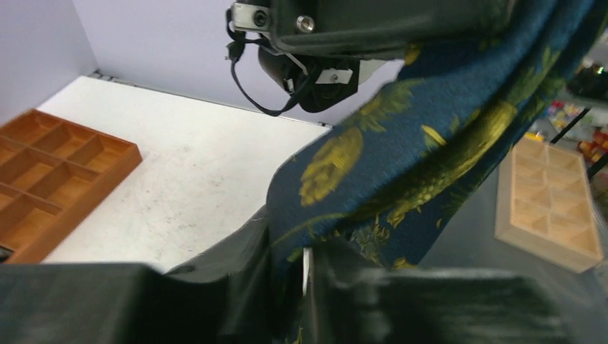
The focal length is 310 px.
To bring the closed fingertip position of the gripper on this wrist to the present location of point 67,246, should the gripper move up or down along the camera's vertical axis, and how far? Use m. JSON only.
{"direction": "down", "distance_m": 0.100}

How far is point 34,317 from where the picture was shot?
3.1 centimetres

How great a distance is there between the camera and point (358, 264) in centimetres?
7.8

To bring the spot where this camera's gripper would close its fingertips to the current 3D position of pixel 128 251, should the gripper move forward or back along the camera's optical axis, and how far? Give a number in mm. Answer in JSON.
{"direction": "forward", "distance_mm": 367}

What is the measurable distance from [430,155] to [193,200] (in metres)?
0.579

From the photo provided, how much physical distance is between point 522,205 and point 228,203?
0.597 m

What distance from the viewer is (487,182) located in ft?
2.396

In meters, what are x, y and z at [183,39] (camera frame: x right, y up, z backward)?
(-0.295, 0.338, -0.765)

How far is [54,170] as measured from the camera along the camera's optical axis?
56.3cm

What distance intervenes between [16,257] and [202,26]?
580mm

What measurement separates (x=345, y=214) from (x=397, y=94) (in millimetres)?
35

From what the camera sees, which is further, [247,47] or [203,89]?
[203,89]

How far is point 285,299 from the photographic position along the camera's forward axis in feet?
0.344

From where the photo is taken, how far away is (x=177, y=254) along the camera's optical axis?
0.524m

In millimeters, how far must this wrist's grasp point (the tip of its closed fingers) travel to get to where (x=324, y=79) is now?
123

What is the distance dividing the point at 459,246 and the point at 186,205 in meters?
0.533

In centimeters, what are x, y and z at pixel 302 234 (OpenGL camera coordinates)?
(0.0, -1.8, -9.4)

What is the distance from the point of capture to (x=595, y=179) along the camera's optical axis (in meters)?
1.749

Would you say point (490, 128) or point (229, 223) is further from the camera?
point (229, 223)

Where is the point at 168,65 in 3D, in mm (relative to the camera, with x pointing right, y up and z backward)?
(-357, 296, -827)

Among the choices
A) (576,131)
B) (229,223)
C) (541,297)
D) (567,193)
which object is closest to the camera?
(541,297)

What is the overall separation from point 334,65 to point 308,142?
0.524 m

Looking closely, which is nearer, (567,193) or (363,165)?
(363,165)

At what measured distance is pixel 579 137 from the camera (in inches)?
86.10

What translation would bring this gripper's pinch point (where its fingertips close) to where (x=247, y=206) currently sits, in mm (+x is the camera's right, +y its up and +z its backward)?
(-101, -43, -458)

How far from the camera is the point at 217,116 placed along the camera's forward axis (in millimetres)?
775

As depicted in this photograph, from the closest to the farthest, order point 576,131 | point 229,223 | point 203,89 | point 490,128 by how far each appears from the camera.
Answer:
point 490,128, point 229,223, point 203,89, point 576,131
